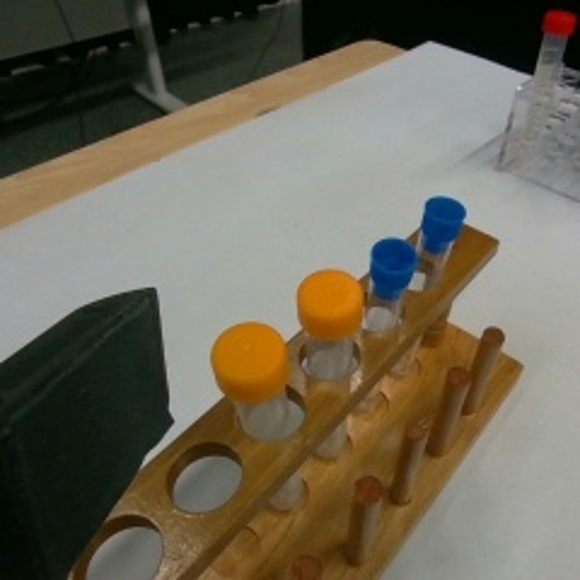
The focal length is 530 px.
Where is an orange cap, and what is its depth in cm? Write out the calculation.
Pixel: (247, 351)
Edge pixels: (248, 322), (248, 402)
Size in the image = 402 − 322 = 80 px
Physical size ≈ 2.2 cm
Distance = focal length × physical size ÷ size in the image = 530 × 2.2 ÷ 80 = 14.6 cm
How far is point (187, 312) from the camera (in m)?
0.320
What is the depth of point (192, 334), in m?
0.308
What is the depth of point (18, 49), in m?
1.483
